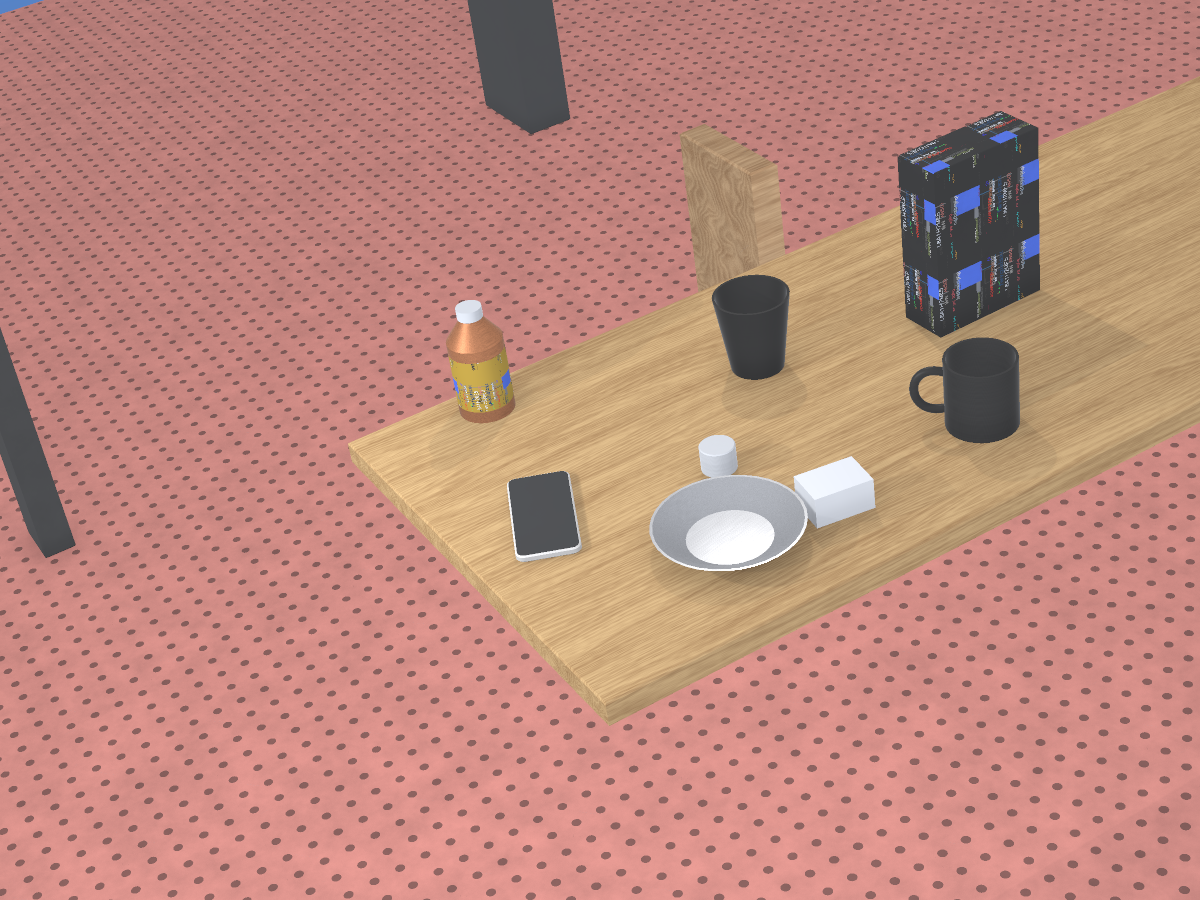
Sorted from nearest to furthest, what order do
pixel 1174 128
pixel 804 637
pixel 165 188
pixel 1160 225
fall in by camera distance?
pixel 1160 225 → pixel 1174 128 → pixel 804 637 → pixel 165 188

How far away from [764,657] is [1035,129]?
1295 mm

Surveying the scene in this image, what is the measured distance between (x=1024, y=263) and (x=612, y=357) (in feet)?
1.635

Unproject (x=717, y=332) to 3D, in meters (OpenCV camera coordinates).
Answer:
(0.141, -0.141, 2.463)

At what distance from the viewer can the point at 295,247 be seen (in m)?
4.792

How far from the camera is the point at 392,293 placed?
455.2 centimetres

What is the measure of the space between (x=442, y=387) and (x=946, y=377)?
2129 mm

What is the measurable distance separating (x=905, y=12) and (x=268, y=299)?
1.949m

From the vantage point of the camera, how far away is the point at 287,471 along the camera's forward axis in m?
4.023

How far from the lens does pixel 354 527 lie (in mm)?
3839

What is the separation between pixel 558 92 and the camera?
5.109 m

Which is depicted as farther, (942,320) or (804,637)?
(804,637)

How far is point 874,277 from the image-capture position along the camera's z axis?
99.23 inches

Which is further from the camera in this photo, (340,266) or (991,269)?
(340,266)

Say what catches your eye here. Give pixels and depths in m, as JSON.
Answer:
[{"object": "phone", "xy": [543, 516], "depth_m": 2.187}, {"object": "cylinder", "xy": [718, 456], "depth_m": 2.199}]

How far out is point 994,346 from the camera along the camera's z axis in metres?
2.221

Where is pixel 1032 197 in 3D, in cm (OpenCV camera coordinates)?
(50.1, -29.2, 236.9)

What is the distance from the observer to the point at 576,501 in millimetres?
2216
